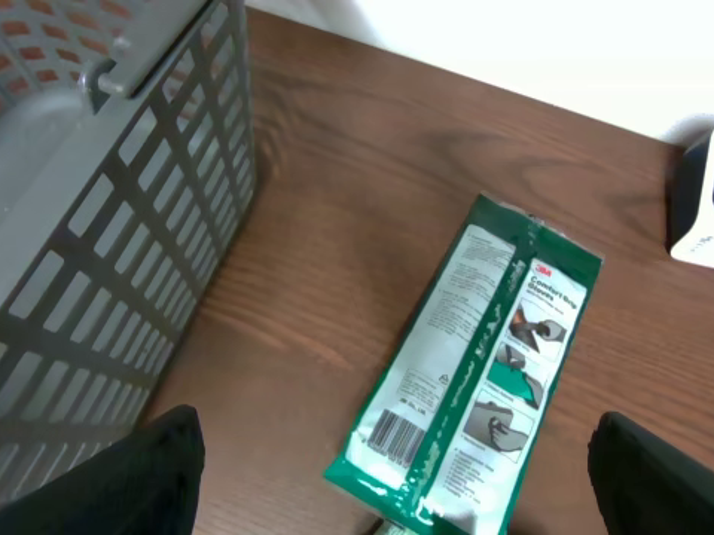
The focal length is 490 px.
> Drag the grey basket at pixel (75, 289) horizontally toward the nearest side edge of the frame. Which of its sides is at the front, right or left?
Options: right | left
left
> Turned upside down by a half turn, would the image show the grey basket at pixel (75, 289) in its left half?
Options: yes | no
no
